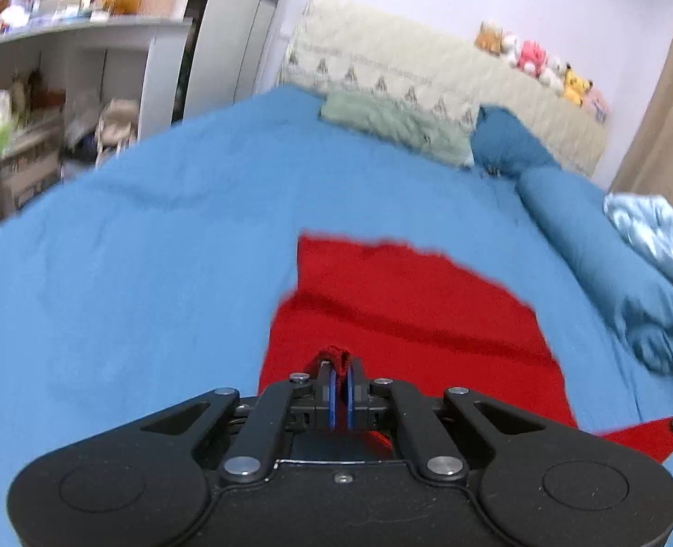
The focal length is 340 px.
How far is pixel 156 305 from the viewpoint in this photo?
35.4 cm

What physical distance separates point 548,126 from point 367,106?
1045mm

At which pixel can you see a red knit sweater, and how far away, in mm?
(407, 310), 480 mm

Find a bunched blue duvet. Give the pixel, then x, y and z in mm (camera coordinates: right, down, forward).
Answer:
(623, 253), at (779, -66, 681)

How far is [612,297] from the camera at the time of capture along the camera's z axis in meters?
0.641

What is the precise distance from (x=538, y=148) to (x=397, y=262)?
139.0cm

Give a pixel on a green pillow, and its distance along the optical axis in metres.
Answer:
(394, 126), 1.275 metres

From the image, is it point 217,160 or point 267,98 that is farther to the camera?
point 267,98

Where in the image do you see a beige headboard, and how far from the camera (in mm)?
(440,80), 1461 mm

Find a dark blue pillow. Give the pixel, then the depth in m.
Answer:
[508, 143], 1.432 m

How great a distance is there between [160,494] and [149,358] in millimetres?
301

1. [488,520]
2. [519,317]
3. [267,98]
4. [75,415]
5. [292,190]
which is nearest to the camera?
[488,520]

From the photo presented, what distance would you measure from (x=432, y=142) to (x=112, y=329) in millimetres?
1308

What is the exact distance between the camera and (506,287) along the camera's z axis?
2.120 feet

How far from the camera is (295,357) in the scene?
0.362 metres

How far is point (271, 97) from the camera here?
4.097 ft

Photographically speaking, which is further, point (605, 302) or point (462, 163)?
point (462, 163)

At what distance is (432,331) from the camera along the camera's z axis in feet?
1.494

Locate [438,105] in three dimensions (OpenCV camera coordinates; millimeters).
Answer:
(509, -859, 1525)

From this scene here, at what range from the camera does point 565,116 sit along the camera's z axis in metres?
1.419

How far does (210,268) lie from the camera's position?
1.417ft

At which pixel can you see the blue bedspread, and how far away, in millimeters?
(140,253), 403 millimeters

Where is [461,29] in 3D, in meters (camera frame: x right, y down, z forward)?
(0.636, -1.291, 1.353)
